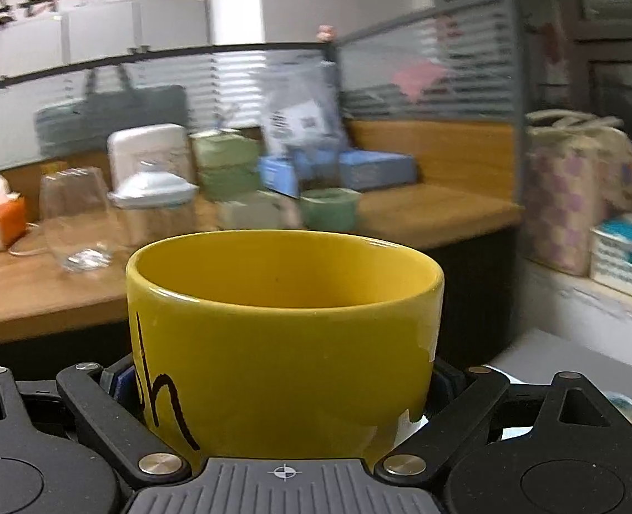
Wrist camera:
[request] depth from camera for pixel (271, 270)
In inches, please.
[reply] It's about 5 in away.
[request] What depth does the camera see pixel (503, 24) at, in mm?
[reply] It's 518 mm away.
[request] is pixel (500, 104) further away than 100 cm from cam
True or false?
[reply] False
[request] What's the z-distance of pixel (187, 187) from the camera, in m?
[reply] 0.41 m from the camera.
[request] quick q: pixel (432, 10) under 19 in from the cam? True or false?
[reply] False
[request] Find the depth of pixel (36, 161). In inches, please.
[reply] 31 in.
